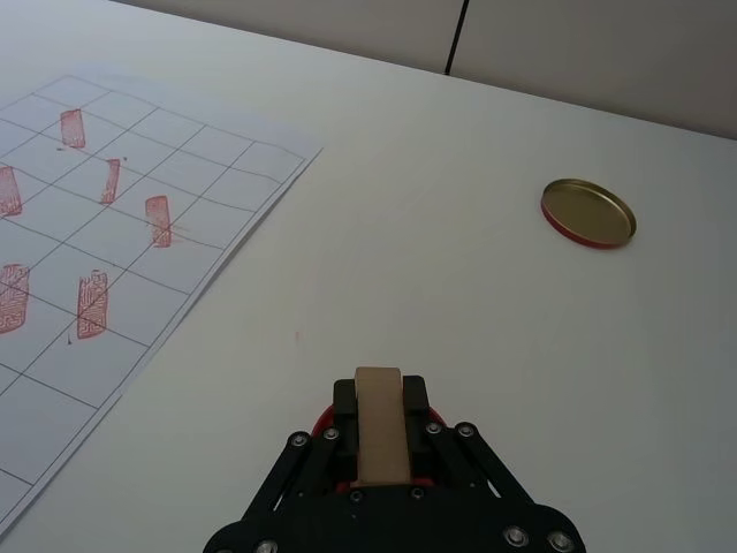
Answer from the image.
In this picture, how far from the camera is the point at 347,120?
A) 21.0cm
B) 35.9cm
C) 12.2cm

B)

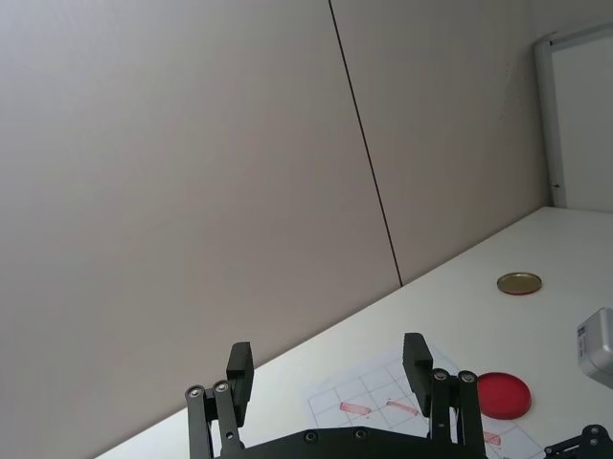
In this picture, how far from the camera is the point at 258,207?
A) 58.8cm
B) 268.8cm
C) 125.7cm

A)

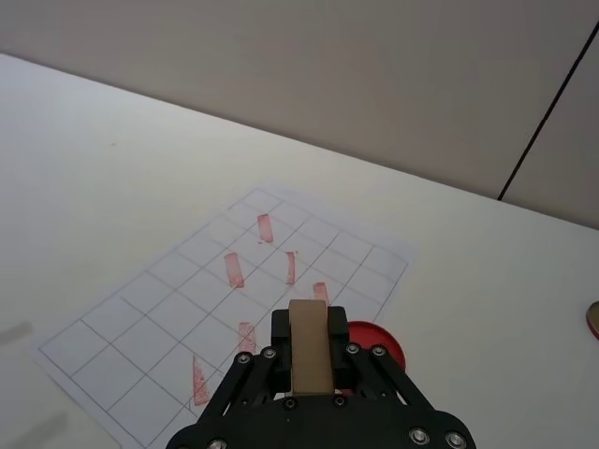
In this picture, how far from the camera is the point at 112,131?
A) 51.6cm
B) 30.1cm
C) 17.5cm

A)

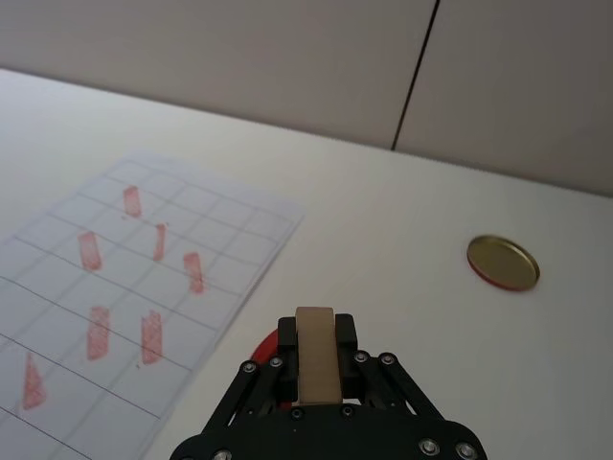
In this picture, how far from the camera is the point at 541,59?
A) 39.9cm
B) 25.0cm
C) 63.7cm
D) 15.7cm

A)

